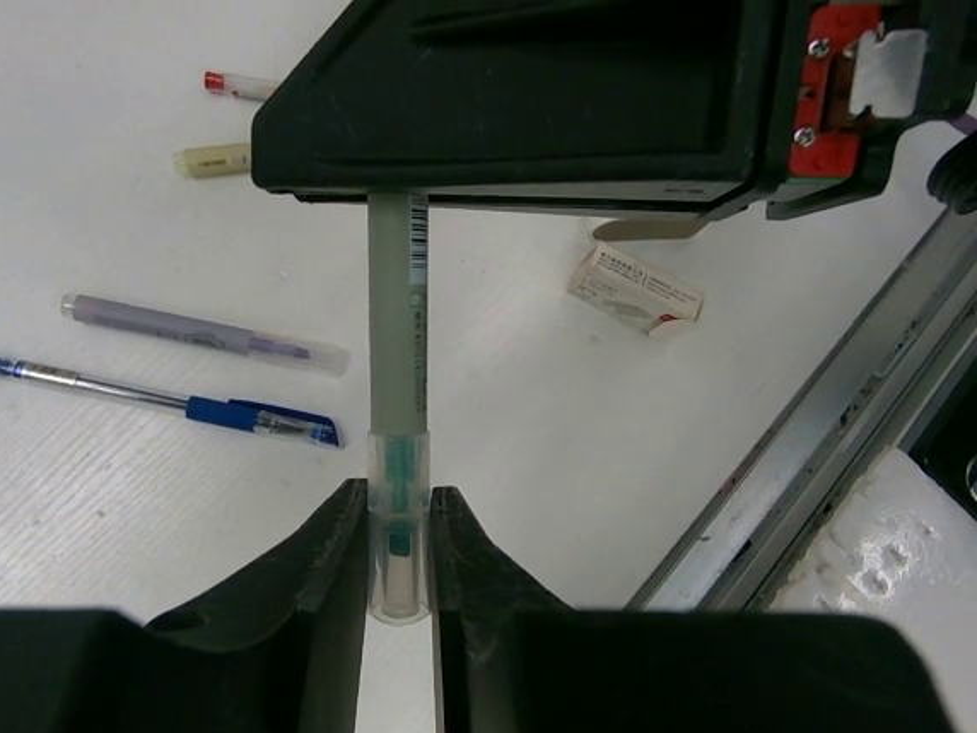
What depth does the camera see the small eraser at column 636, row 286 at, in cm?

approximately 29.3 cm

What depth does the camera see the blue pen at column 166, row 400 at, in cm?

approximately 28.2 cm

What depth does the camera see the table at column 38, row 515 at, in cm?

approximately 27.0 cm

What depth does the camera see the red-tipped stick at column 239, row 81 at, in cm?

approximately 31.0 cm

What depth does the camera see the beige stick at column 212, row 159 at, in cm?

approximately 29.7 cm

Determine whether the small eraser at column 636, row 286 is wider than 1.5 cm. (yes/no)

yes

